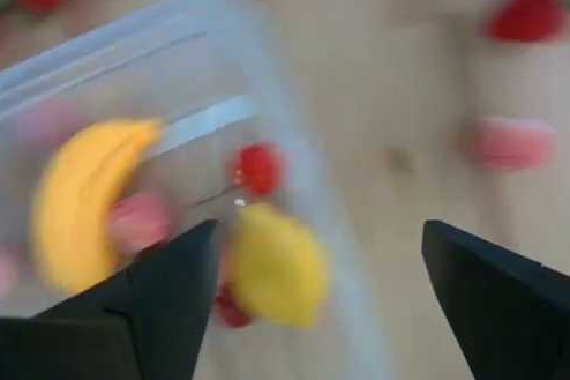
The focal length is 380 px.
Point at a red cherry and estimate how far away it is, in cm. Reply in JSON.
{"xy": [259, 174], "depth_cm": 18.2}
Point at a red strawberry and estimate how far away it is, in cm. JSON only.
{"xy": [531, 21], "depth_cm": 17.4}
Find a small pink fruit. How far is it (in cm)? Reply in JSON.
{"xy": [139, 215], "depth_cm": 18.9}
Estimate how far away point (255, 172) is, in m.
0.182
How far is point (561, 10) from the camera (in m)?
0.167
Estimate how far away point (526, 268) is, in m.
0.075
